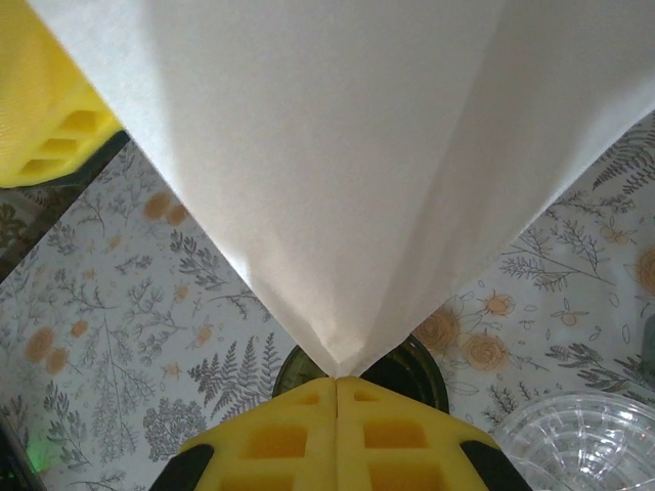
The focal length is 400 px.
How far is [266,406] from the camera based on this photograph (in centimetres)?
7.6

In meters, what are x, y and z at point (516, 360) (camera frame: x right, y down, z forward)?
(0.134, 0.083, 0.286)

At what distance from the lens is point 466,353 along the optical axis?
0.982 ft

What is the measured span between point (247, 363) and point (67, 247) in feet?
1.07

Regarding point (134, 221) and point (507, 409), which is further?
point (134, 221)

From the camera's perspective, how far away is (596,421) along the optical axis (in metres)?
0.20

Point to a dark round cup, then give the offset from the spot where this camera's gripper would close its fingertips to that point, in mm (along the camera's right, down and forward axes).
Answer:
(411, 376), offset (50, 47, 157)

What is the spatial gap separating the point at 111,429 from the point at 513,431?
34.9 centimetres

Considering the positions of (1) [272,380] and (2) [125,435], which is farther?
(2) [125,435]

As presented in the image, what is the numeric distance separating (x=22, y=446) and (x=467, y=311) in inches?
17.63

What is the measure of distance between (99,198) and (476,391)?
0.51 meters

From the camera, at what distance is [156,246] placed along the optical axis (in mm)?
459

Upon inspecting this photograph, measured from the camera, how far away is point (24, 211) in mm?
574

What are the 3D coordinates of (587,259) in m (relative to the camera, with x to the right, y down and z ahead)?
(0.196, 0.011, 0.301)

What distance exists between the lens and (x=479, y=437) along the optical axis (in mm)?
65

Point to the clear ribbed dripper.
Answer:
(578,440)

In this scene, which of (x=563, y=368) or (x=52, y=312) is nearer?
(x=563, y=368)

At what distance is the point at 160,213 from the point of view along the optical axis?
481 millimetres

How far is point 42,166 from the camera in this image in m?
0.10
